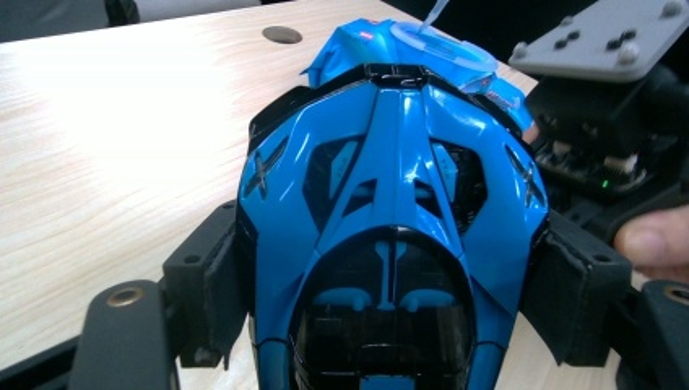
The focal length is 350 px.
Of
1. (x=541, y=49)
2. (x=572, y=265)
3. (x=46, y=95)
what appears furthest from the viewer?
(x=46, y=95)

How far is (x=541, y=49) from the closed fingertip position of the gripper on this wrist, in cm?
10.3

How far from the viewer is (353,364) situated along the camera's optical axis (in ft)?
0.243

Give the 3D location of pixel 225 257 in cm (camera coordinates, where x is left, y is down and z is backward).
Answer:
(2.4, 1.2, -7.1)

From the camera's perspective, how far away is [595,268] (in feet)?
0.209

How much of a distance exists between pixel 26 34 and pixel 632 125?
1182mm

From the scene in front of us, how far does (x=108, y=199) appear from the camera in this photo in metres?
0.226

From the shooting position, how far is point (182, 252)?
6.8 centimetres

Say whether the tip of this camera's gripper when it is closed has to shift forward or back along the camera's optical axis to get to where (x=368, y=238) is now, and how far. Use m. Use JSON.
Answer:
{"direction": "back", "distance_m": 0.045}

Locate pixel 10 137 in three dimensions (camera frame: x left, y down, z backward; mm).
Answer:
(234, -41, -245)

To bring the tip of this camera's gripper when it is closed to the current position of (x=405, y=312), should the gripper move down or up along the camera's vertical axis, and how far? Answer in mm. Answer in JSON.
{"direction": "down", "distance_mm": 17}

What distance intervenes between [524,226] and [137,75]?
0.356m

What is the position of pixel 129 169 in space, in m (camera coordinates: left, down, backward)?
(0.151, -0.018, -0.246)

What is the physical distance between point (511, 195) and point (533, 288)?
2.5 centimetres

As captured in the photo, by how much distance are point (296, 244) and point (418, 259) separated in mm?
24

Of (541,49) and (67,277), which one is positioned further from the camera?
(67,277)

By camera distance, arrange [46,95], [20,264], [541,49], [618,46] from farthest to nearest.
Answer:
[46,95]
[20,264]
[541,49]
[618,46]

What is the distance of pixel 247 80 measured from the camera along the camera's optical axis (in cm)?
35.2

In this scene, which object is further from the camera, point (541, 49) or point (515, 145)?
point (541, 49)

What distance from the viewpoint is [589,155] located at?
15.2 cm

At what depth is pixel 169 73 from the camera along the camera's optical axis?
0.332 meters

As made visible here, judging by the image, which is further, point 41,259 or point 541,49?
point 41,259

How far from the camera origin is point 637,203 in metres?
0.136

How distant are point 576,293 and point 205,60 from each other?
15.03 inches

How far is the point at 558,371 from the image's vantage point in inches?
8.16

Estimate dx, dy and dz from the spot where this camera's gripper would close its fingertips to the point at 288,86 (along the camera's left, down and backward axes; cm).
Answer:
(6.7, -11.7, -24.4)

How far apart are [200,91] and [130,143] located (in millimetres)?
88
